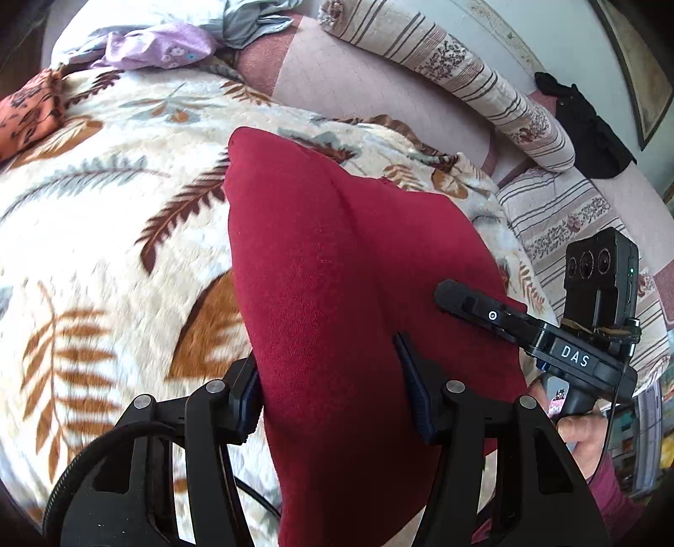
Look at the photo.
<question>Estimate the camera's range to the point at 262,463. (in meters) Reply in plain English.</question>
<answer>In camera coordinates, the point at 262,463 has a depth of 0.138m.</answer>
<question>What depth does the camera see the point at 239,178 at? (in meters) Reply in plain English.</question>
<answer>The point at 239,178 appears at a camera distance of 0.132m.</answer>
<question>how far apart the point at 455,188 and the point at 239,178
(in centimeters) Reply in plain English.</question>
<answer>The straight-line distance between the point at 455,188 and the point at 239,178 is 57.8cm.</answer>
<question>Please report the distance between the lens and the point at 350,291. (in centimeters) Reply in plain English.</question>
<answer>The point at 350,291 has a depth from the camera of 10.4cm.</answer>
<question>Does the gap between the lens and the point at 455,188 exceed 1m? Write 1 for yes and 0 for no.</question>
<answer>0</answer>
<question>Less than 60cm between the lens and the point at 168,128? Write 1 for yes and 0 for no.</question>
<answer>1</answer>
